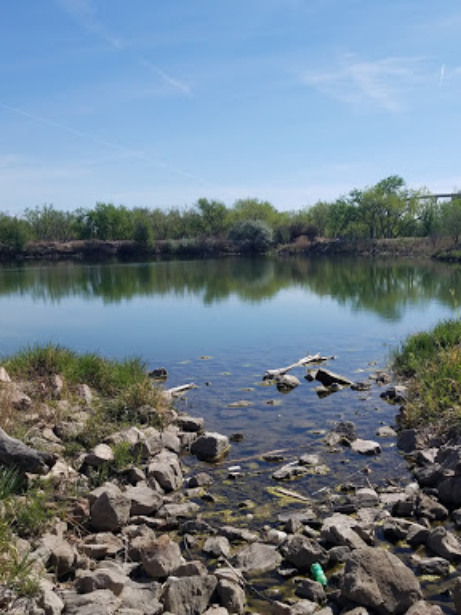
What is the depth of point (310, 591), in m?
5.711
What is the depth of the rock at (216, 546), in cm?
663.3
